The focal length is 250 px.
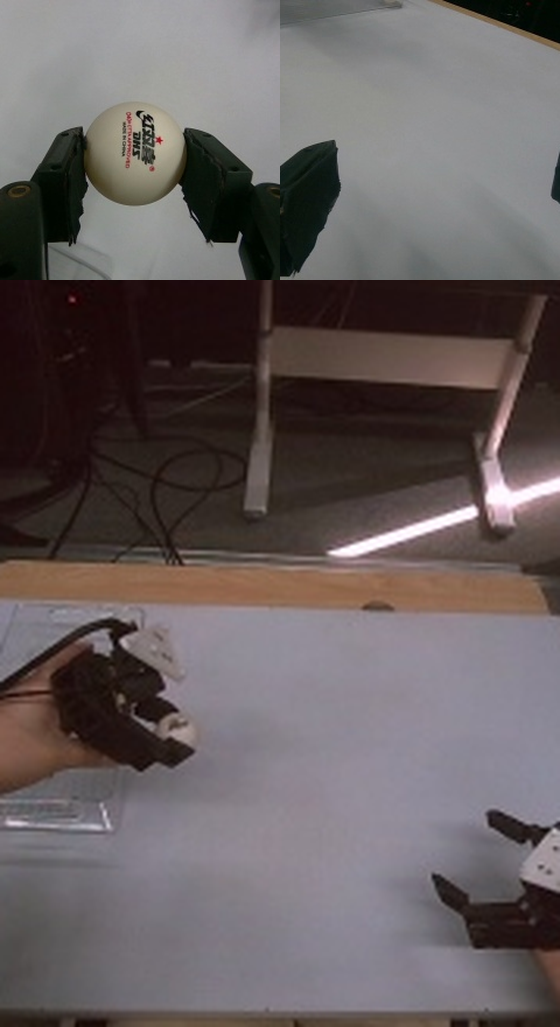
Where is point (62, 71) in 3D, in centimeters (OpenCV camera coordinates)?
(-8.7, -7.6, 27.4)

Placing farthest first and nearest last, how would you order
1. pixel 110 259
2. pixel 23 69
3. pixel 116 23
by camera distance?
pixel 116 23
pixel 23 69
pixel 110 259

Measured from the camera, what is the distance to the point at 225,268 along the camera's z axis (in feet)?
0.817

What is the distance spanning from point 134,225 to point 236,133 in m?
0.142

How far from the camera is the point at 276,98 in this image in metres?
0.293

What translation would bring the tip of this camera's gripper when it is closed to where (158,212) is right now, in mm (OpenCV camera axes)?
(21, 64, 139)

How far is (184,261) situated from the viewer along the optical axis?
0.807ft

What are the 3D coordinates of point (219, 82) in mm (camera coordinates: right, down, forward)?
(86, -64, 290)

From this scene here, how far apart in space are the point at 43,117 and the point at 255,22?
266mm

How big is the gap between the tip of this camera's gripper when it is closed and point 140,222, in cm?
15.3

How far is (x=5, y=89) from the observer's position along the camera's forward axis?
262 millimetres

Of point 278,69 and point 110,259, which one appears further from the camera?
point 278,69

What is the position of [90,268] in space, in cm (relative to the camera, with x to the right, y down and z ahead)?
(-4.7, 12.1, 23.3)

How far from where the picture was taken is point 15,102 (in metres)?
0.261

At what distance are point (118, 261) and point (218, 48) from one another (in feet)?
0.830

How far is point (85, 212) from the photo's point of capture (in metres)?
0.245

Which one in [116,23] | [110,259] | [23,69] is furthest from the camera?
[116,23]

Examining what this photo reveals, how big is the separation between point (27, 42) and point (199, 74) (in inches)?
7.79

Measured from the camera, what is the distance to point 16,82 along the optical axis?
26.6 centimetres

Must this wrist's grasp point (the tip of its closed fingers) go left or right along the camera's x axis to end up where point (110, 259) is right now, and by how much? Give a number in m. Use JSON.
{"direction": "left", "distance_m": 0.024}

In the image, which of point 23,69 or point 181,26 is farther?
point 181,26

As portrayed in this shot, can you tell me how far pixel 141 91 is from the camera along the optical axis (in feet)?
0.914

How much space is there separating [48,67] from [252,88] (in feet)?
0.744

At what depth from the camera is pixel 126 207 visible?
0.822ft

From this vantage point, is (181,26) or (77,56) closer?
(77,56)

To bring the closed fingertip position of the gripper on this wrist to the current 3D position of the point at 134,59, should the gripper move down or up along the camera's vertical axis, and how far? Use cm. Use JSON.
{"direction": "up", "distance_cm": 9.9}

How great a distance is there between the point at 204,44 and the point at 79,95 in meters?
0.153
